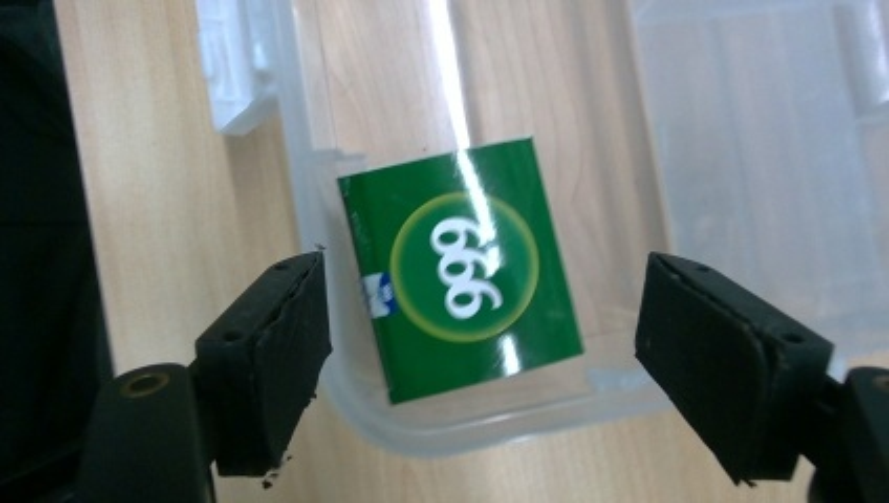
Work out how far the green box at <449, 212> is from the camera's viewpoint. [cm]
16.9 centimetres
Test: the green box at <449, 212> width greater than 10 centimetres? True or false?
False
